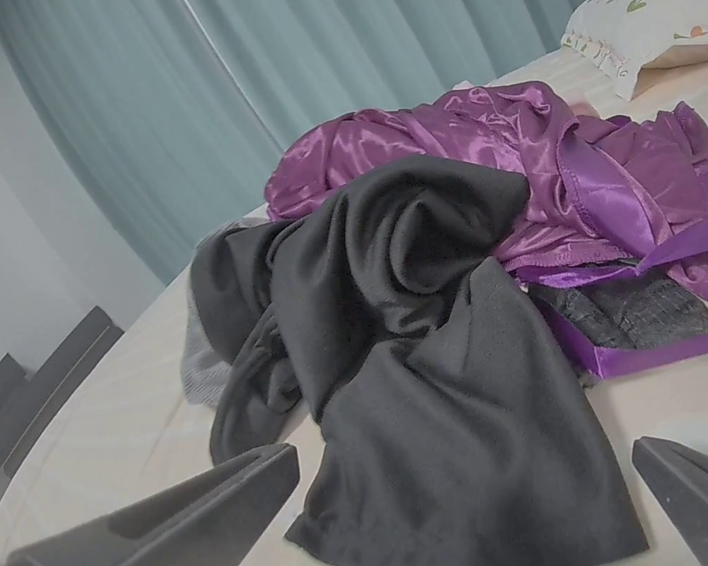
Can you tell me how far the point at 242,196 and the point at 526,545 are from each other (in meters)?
2.04

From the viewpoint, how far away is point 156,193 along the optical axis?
2.19 m

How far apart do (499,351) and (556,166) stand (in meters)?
0.11

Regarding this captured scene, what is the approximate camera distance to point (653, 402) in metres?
0.10

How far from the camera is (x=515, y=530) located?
9.9cm

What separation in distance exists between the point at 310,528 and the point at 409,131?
0.887 ft

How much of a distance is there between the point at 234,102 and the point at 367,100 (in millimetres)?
652

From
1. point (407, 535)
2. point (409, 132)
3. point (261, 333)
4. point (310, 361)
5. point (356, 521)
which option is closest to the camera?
point (407, 535)

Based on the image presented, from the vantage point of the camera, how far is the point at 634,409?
10.6 centimetres

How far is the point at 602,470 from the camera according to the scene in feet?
0.30

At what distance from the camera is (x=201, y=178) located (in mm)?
1974

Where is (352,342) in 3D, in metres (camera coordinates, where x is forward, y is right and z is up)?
(0.205, -0.001, -0.033)

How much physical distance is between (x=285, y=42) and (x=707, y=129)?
1.56 m

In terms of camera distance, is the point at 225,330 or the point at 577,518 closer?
the point at 577,518

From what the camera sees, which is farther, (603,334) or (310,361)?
(310,361)

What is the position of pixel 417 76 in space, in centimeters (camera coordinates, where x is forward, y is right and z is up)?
(125.7, 20.6, 77.7)

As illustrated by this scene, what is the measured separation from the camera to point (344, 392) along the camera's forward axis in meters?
0.20

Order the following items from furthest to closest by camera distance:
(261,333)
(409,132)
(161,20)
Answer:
1. (161,20)
2. (409,132)
3. (261,333)

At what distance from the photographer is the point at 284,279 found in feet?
0.71

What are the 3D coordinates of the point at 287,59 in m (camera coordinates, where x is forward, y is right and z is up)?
(1.389, -0.314, 0.900)

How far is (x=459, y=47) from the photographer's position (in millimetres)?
1132

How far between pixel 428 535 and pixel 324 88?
1576mm

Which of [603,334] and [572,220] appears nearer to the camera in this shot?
[603,334]
